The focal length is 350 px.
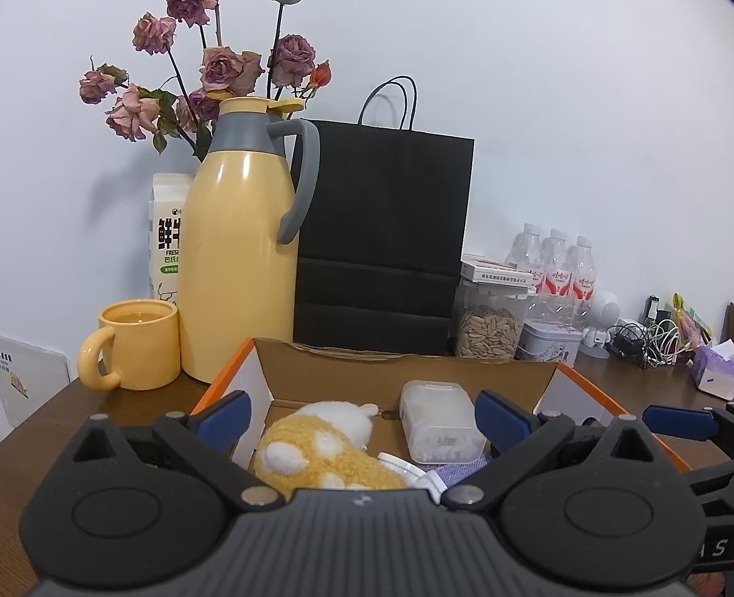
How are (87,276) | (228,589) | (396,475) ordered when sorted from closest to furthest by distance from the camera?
1. (228,589)
2. (396,475)
3. (87,276)

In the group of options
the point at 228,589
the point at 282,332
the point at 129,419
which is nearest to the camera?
the point at 228,589

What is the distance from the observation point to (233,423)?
11.9cm

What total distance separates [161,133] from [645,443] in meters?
0.524

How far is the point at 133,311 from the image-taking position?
351mm

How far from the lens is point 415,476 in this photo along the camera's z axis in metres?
0.204

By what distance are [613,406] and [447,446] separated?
0.156 meters

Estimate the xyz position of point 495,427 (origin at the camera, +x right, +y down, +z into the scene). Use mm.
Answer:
(47, 47, 118)

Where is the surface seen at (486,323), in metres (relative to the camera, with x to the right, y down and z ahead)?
(0.176, 0.036, 0.496)

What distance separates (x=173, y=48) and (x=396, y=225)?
22.08 inches

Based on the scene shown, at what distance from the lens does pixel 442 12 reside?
1.614 feet

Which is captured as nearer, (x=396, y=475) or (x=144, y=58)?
(x=396, y=475)

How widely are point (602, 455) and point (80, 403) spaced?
400mm

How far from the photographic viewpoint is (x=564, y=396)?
31.5 centimetres

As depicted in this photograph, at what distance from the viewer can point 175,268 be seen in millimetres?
406

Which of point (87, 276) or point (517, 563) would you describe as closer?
point (517, 563)

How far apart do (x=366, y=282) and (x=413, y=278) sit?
66mm

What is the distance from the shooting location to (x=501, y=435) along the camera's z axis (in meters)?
0.112

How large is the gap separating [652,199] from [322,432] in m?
0.855

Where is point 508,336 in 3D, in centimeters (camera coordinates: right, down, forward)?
(21.4, 5.7, 49.9)

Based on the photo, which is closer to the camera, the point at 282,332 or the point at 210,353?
the point at 210,353

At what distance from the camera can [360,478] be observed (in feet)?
0.580

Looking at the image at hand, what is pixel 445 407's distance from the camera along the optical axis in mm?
290
